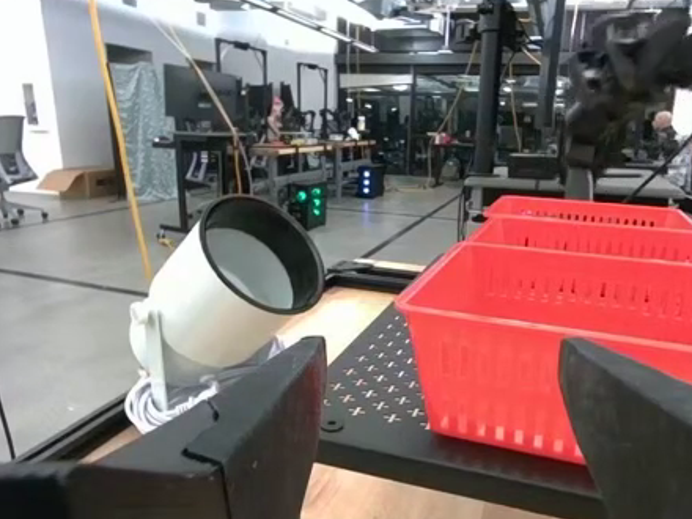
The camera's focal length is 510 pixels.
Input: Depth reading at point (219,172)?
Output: 4.7 metres
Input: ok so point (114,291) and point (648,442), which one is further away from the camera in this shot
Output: Point (114,291)
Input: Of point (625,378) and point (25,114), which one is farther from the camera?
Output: Point (25,114)
